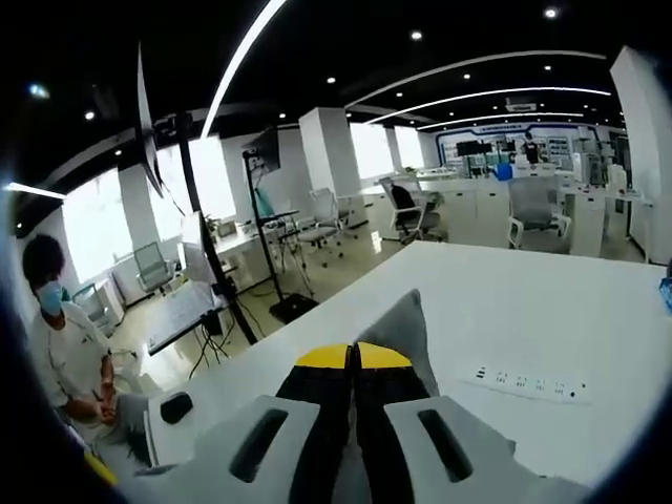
Measured from the camera, the surface at (301, 297) is 2.04 m away.
The distance from the camera to the surface at (393, 239) is 3.39 m.
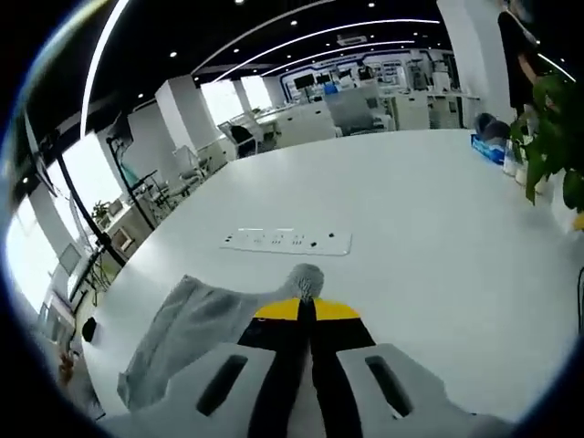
Measured from the camera, the desk at (428, 210) is 0.29 m away.
The distance from the camera to the power strip at (286, 241) is 0.34 m.
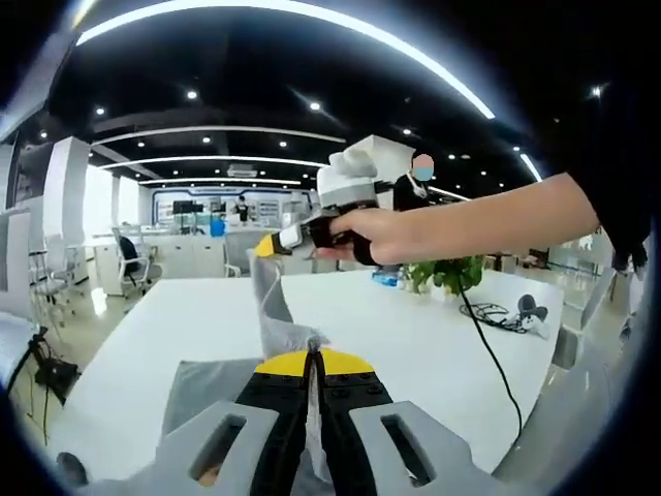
Measured from the camera, the white table at (413, 341) is 0.54 m away.
The distance from the camera to the potted plant at (446, 274) is 0.76 m.
